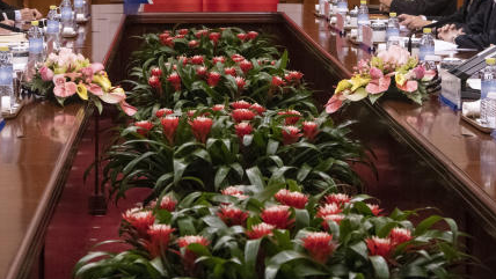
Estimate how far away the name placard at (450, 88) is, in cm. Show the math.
Edge pixels: (451, 72), (450, 108)
Actual span ≈ 11.4 cm
Apparent span = √((451 - 450)² + (108 - 72)²) = 36 px
Focal length ≈ 1100 px
Distance from the camera = focal length × actual span / apparent span = 1100 × 11.4 / 36 = 348.3 cm
